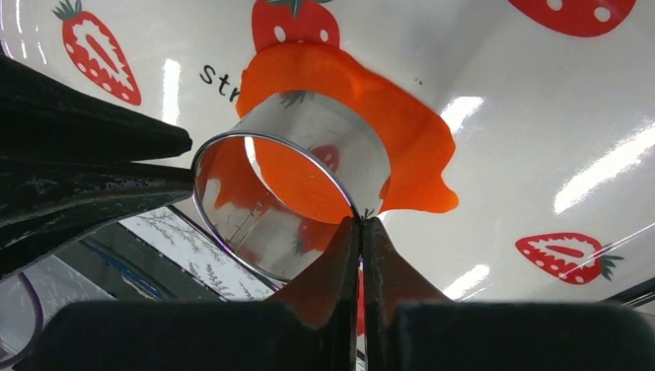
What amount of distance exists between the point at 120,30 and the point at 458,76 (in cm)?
18.7

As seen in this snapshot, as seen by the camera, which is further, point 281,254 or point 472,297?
point 472,297

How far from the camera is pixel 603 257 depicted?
0.618 ft

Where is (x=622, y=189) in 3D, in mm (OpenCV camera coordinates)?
(124, 2, 168)

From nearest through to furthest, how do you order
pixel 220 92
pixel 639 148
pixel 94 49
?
1. pixel 639 148
2. pixel 220 92
3. pixel 94 49

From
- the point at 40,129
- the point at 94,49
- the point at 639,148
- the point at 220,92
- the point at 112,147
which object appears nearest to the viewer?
the point at 40,129

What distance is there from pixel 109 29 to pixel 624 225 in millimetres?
283

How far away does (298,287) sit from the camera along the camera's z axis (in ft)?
0.285

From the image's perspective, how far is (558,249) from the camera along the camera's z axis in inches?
7.75

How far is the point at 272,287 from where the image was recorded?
0.321 meters

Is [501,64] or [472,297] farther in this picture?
[472,297]

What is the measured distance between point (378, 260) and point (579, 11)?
4.68 inches

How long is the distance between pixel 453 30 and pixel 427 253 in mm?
122

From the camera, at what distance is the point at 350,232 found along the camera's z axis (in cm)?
12.4

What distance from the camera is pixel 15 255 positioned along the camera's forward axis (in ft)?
0.439

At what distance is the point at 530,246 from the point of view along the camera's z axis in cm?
20.3

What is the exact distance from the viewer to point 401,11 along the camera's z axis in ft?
0.557

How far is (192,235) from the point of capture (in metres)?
0.332

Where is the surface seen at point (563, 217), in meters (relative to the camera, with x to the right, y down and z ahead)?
(0.108, 0.015, 0.187)

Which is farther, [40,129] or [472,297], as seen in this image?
[472,297]

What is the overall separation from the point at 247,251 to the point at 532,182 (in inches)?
5.03

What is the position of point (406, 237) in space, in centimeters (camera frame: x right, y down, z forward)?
(4.5, 2.9, 23.5)

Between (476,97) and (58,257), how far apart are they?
17.57 inches
